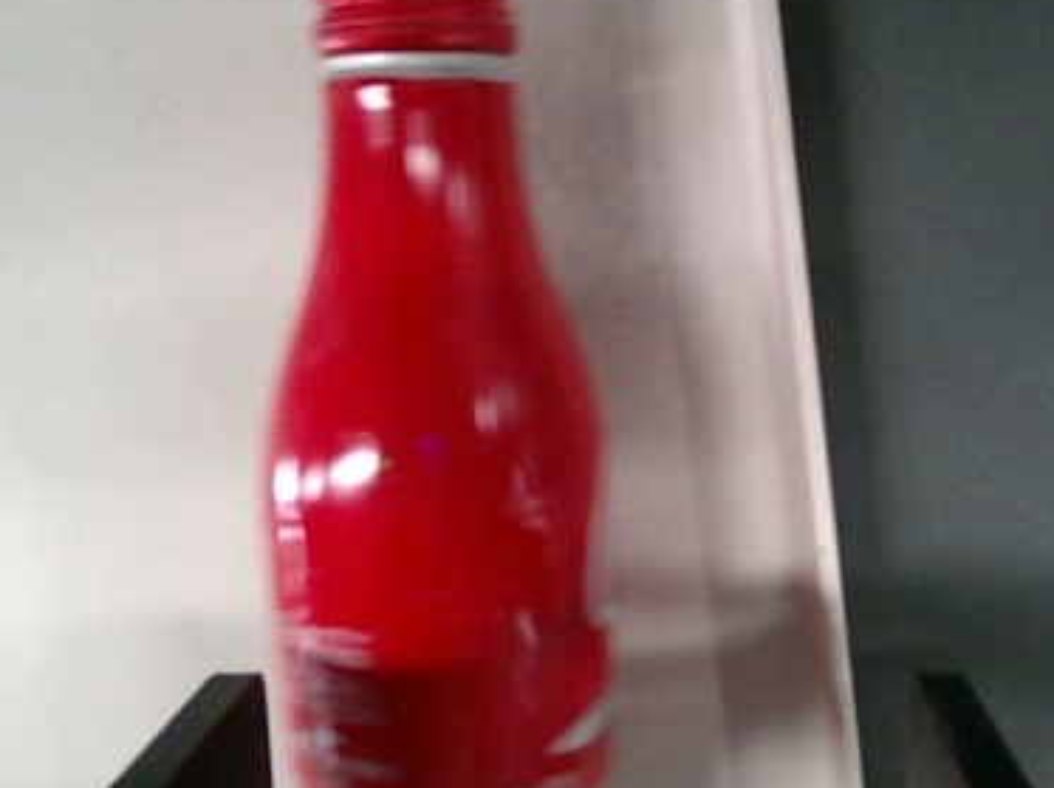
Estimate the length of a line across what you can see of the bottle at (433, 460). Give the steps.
True size ≈ 5.0 cm
Edge pixels: (270, 468), (597, 452)
Apparent size = sqrt((597 - 270)^2 + (468 - 452)^2) = 327 px
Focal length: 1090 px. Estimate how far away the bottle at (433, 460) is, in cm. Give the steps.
Depth = focal length * true size / apparent size = 1090 * 5.0 / 327 = 16.7 cm
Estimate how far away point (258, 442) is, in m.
0.21
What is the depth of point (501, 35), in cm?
16.9
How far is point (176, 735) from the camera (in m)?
0.12
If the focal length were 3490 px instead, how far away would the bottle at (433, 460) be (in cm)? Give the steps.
Depth = focal length * true size / apparent size = 3490 * 5.0 / 327 = 53.4 cm
